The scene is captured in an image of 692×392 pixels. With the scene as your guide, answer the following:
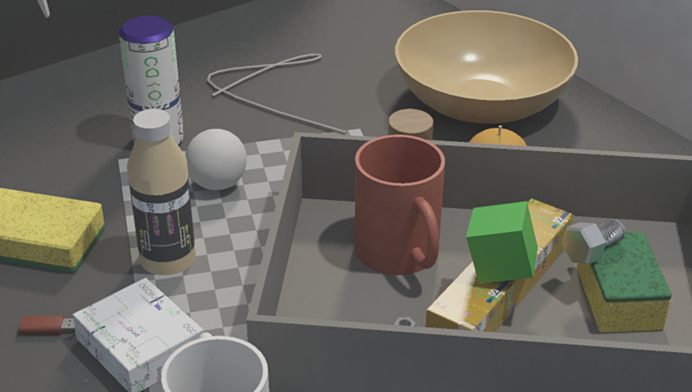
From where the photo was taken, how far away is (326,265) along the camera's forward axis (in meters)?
1.015

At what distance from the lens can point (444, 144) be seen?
3.421 ft

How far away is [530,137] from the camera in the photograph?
119.2cm

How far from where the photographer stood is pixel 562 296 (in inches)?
38.70

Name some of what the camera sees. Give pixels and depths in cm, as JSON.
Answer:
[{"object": "mug", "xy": [398, 207], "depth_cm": 96.0}, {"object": "cube", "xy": [503, 242], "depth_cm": 90.9}]

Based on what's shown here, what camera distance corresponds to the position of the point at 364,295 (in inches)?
38.69

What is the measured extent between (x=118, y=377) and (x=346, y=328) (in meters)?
0.193

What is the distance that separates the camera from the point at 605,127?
3.961 feet

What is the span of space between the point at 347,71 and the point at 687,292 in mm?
489

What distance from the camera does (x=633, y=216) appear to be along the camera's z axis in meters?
1.068

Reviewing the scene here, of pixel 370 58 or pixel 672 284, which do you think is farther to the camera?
pixel 370 58

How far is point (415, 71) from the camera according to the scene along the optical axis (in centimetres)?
125.6

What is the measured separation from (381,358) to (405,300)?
0.407 ft

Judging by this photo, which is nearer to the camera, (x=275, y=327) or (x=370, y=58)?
(x=275, y=327)

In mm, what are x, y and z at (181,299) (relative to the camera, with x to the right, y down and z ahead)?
(-143, 90, 982)

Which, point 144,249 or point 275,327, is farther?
point 144,249

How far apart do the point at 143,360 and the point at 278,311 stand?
0.135 metres

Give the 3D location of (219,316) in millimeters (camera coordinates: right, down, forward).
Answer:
(-108, 103, 965)
